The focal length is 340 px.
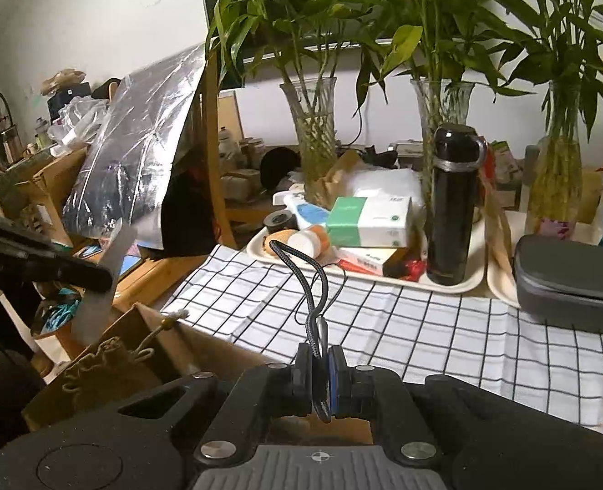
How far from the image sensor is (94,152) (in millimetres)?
882

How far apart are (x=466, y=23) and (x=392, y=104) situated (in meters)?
0.662

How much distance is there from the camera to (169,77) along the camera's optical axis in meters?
0.790

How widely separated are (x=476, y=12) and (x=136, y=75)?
0.963 m

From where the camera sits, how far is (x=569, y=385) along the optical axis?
29.1cm

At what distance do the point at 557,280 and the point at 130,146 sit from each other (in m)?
0.943

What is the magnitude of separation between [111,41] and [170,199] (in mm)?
1351

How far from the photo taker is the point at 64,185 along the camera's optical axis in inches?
34.56

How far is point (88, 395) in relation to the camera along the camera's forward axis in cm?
22.6

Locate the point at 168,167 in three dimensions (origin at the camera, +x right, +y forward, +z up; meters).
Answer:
(-0.297, 0.709, 0.175)

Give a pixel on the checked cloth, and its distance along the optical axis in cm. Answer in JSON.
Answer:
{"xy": [415, 327], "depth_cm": 43.7}

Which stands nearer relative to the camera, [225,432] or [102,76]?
[225,432]

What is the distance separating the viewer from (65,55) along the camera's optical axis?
1599mm

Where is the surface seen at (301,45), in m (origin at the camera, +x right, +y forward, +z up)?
(-0.004, 0.550, 0.367)

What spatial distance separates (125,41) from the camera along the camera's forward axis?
134.1 centimetres

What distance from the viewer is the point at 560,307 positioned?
0.346 meters

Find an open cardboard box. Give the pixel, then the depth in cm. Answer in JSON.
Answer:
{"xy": [175, 346], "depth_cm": 28.8}

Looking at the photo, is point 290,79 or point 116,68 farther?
point 116,68

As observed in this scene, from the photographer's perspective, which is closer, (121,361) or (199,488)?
(199,488)

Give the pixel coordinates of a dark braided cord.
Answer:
[306, 286]
